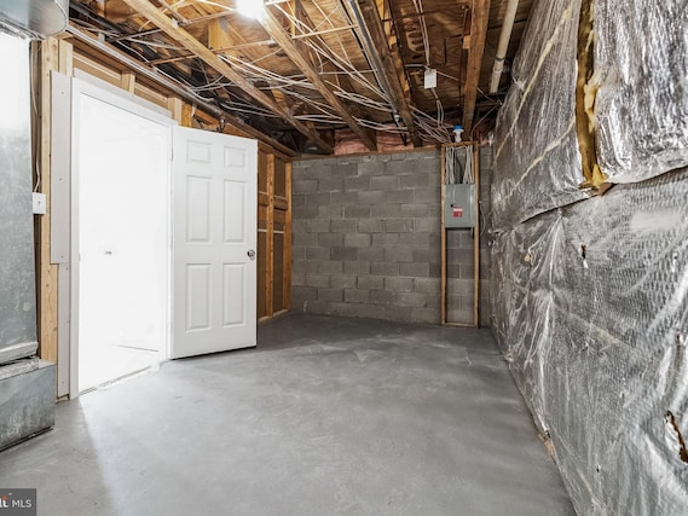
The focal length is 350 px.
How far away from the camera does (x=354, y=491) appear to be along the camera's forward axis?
1.37 meters

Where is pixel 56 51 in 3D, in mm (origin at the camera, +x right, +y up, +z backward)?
(-1656, 1189, -2001)

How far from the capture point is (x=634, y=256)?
901mm

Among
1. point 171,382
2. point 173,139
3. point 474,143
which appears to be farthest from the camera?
point 474,143

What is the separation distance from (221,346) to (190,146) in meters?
1.73

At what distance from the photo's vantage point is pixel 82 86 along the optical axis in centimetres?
215

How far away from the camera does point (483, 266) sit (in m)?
4.10

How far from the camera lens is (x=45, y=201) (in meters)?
1.95

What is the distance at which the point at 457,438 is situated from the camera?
1.76 meters

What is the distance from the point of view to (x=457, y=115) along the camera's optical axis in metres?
4.10

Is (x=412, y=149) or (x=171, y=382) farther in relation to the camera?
(x=412, y=149)

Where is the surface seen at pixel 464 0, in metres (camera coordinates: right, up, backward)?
(0.75, 1.60, -2.19)

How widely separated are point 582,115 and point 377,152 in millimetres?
3438

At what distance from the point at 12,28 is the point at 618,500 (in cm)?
292

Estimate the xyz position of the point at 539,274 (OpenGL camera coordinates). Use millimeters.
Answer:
(1025, -89, -1856)

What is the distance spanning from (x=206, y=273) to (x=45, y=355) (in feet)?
4.06

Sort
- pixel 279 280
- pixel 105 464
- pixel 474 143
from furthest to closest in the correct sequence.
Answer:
1. pixel 279 280
2. pixel 474 143
3. pixel 105 464

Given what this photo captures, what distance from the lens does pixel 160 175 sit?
2.85m

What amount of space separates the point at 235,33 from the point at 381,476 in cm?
296

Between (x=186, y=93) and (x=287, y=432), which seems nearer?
(x=287, y=432)

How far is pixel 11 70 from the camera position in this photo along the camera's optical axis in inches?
64.6

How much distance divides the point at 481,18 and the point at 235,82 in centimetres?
191

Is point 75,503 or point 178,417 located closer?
point 75,503
